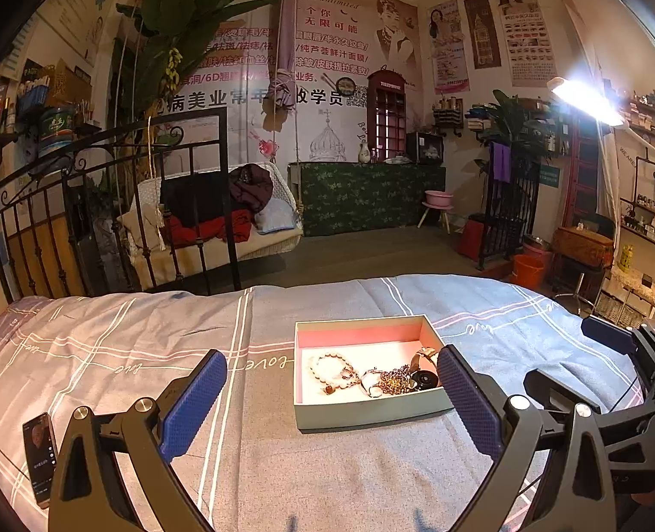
I want to know how far the iron bedframe at pixel (223, 171) is from the camera. Measure in metres. Leave out the unit. 0.87
I want to know how far the surface at (293, 165) is from the camera. Measure in metres. Leave out the unit. 2.55
I want to know how far the surface at (549, 241) is from the camera. Measure in metres. Leave out the unit. 1.93
I want to know how far the surface at (324, 430) is from the camera. Measure in metres. Leave out the unit. 0.25
I want to know how far the surface at (554, 307) is from the camera. Measure in metres. Leave out the unit. 0.43
